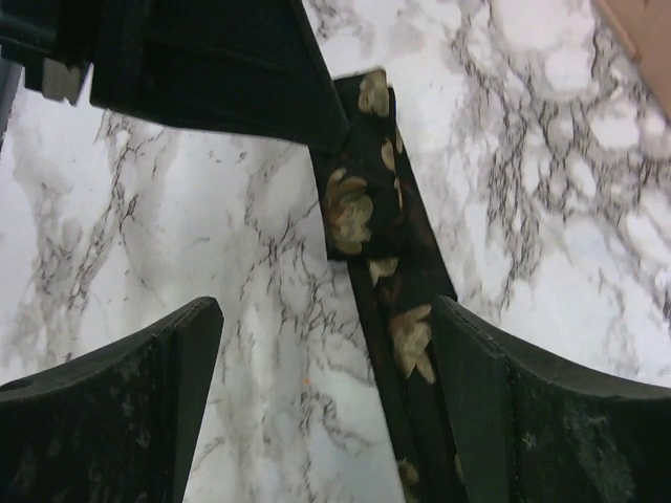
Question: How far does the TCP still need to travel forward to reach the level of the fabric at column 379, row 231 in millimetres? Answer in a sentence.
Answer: Depth-wise, along the approach, the fabric at column 379, row 231 lies in front of the fingers by 38 mm.

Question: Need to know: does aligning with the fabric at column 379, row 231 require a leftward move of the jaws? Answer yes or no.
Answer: no

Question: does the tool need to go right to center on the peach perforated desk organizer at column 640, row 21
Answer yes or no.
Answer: yes

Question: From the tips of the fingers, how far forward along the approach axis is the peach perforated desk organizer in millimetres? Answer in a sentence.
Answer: To be level with the peach perforated desk organizer, the gripper must still advance 138 mm.

